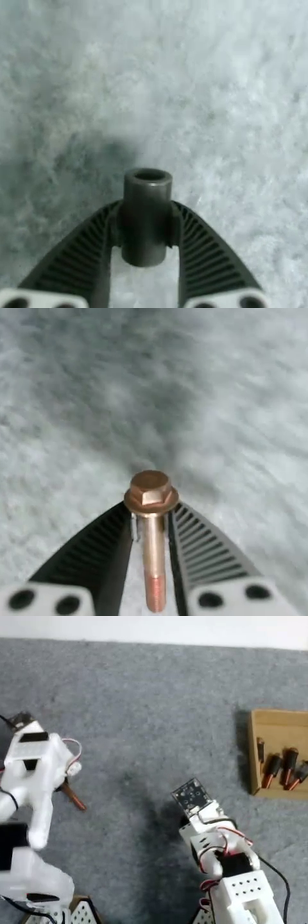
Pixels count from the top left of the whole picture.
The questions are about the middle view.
Query: Tell me by how much pixel x=262, y=531 is farther from the camera than pixel x=166, y=405. [inches] Answer in JSON.
Result: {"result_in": 1.0}
Query: What's the distance to the copper bolt located at x=151, y=501 from the camera position in inches? Answer in JSON.
Result: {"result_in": 4.4}
Query: Please tell me whether pixel x=8, y=562 or pixel x=101, y=341 is farther from the camera. Answer in JSON.
Result: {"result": "pixel x=8, y=562"}
Query: Pixel x=50, y=571 and the copper bolt located at x=151, y=501: distance in inches? Answer in JSON.
Result: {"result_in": 1.7}
Query: Tell me how far it is between pixel x=166, y=405 and pixel x=8, y=562. [inches] Answer in JSON.
Result: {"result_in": 4.7}
Query: From the camera's point of view, which is nearer: pixel x=27, y=422 or pixel x=50, y=571? Answer in JSON.
Result: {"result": "pixel x=50, y=571"}
